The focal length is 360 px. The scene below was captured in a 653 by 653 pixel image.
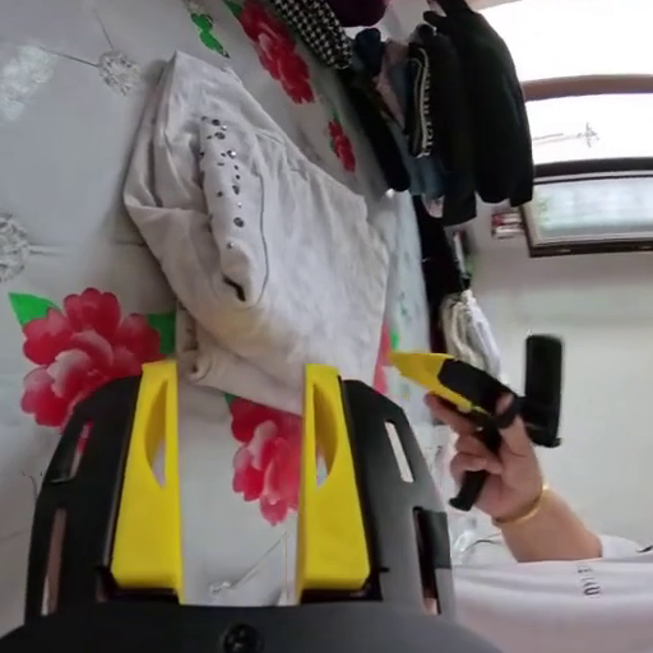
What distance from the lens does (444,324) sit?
918 millimetres

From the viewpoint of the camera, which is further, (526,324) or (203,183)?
(526,324)

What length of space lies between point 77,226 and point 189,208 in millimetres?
60

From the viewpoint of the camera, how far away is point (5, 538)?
0.08m

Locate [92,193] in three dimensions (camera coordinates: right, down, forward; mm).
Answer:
(-112, -70, 148)

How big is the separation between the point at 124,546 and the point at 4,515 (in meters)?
0.09

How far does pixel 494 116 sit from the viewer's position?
0.46 meters

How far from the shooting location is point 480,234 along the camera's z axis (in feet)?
7.88

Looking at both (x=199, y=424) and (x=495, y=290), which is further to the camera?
(x=495, y=290)

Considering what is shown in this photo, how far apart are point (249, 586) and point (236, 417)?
124 mm

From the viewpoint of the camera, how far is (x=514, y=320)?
224.9cm

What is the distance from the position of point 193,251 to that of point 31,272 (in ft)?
0.26

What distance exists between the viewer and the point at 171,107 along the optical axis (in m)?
0.19

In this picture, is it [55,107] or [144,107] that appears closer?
[55,107]

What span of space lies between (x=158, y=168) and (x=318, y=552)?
0.20 meters

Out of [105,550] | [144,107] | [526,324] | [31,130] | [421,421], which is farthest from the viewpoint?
[526,324]

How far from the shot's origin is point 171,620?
0.132 feet

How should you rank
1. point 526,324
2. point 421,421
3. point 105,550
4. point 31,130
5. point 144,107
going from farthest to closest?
point 526,324
point 421,421
point 144,107
point 31,130
point 105,550

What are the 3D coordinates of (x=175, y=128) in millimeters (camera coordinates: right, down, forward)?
(-85, -122, 187)

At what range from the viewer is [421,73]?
17.16 inches

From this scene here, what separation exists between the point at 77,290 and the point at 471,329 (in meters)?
0.93

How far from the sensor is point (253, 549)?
0.21 meters

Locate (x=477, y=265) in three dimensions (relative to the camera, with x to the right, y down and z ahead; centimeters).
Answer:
(109.5, -44.3, 251.5)
